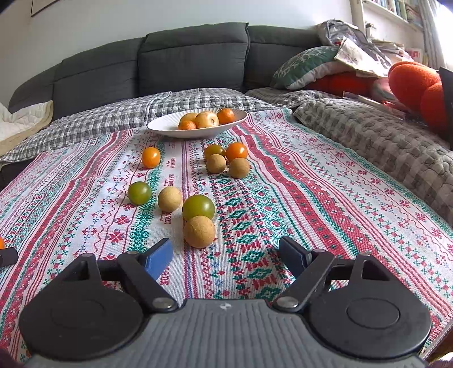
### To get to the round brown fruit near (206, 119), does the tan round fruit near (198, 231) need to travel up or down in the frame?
up

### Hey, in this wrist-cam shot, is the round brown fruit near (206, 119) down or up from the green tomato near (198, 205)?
up

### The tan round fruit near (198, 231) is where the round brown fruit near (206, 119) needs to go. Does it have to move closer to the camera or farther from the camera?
closer

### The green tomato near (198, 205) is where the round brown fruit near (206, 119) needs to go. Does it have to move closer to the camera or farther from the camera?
closer

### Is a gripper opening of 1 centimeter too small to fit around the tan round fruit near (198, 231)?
yes

